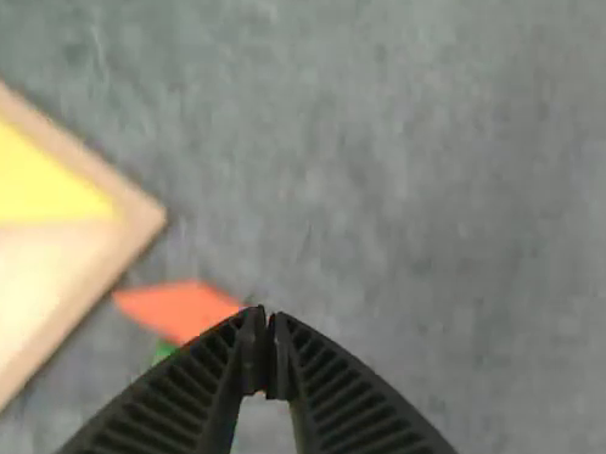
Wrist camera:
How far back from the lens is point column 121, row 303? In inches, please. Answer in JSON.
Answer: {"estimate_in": 8.7}
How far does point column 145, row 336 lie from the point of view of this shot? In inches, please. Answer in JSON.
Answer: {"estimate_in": 9.2}
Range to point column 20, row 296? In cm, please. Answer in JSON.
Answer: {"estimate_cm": 22.0}
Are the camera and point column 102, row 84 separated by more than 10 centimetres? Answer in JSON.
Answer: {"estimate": true}
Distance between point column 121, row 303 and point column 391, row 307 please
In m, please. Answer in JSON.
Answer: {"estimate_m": 0.121}
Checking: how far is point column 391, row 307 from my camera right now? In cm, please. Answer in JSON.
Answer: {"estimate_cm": 25.7}
